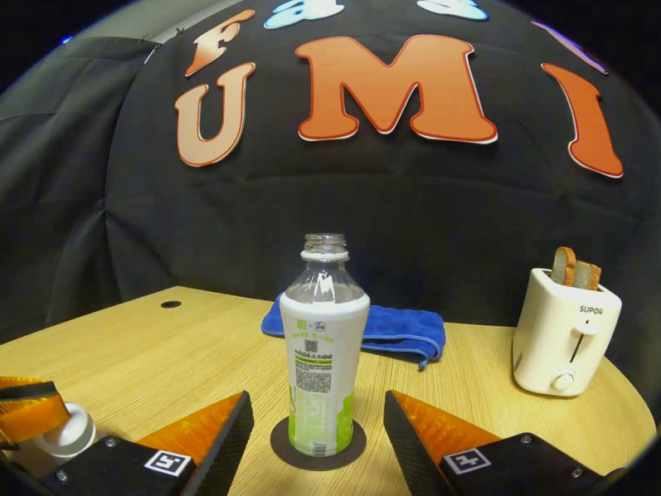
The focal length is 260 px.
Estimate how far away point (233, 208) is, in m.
0.533
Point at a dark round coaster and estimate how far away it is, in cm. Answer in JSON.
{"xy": [314, 464], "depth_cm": 17.7}
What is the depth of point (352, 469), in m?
0.171
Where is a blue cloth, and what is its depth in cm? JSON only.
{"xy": [402, 331], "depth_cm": 36.8}
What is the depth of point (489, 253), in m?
0.364
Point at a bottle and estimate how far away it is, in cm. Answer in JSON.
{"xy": [325, 303], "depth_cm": 14.4}
